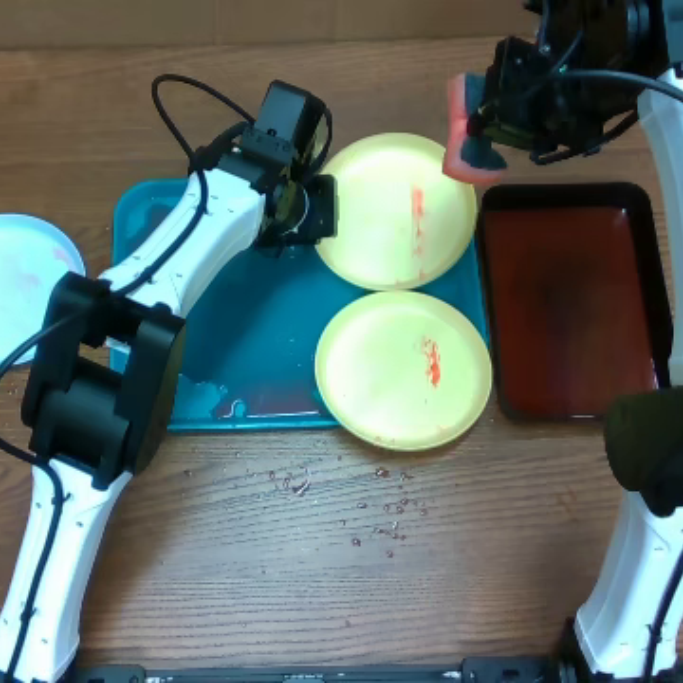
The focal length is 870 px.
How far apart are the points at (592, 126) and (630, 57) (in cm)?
15.8
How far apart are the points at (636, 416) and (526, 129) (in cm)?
23.8
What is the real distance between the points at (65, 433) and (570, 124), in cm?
42.7
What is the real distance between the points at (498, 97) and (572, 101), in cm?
5.3
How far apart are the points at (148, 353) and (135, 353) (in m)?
0.009
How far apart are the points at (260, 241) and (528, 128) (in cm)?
32.7
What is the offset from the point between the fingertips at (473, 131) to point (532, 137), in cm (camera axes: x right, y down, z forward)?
2.0, 2.7, -9.3
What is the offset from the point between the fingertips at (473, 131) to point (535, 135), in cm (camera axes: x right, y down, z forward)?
2.2, 2.6, -9.6
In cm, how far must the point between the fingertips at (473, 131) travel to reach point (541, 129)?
10.3
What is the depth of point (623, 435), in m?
0.548
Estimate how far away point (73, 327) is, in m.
0.575
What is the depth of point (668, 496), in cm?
53.1
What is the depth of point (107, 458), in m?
0.592
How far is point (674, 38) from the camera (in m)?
0.480
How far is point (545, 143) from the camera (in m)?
0.663
